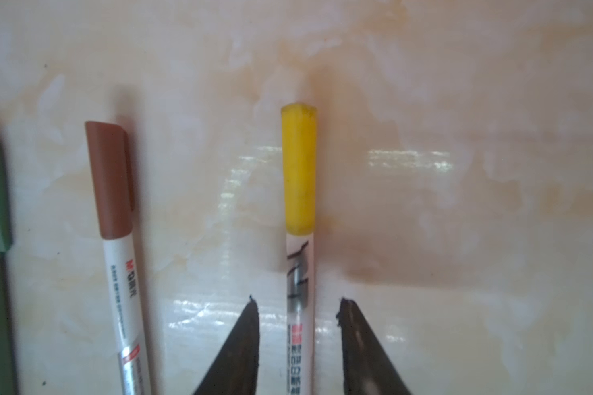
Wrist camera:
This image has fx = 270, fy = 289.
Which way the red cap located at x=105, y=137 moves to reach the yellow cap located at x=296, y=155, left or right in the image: right.
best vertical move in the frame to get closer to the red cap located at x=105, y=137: up
